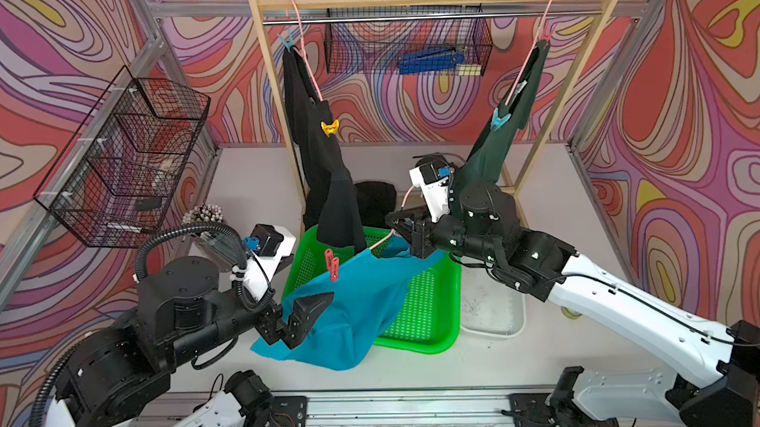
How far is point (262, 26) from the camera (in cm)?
63.1
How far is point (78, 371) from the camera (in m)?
0.367
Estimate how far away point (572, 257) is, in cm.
50.4
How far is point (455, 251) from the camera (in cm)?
58.4
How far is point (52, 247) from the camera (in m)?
0.660
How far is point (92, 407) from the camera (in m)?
0.353
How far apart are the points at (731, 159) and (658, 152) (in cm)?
19.1
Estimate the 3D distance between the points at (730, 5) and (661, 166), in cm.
34.5
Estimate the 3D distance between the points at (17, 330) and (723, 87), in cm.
129.3
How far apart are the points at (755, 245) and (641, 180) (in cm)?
31.1
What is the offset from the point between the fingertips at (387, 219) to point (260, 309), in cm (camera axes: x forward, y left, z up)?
-20.4, 16.2, -9.2
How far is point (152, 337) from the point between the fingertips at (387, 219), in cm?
39.1
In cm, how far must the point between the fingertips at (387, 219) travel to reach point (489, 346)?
40.7
